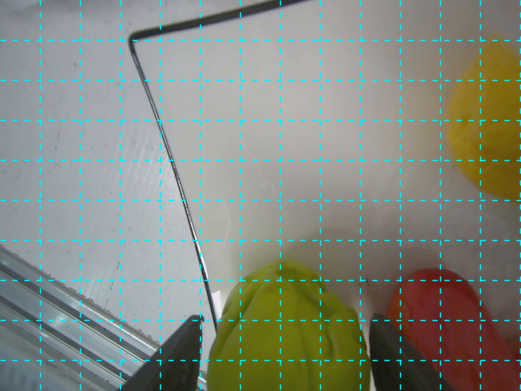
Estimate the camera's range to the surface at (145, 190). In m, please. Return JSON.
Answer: {"value_m": 0.14}
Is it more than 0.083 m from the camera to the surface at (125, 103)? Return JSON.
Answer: {"value": true}
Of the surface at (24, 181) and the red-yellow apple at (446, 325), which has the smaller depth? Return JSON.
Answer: {"value": "red-yellow apple at (446, 325)"}
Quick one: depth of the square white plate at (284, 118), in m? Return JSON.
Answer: {"value_m": 0.11}
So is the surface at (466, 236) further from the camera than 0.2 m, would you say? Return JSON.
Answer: {"value": false}
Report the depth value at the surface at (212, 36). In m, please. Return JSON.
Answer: {"value_m": 0.10}
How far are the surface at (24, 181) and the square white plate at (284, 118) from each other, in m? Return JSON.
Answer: {"value_m": 0.18}
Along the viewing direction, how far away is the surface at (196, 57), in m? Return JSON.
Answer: {"value_m": 0.11}
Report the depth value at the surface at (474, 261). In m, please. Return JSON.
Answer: {"value_m": 0.11}
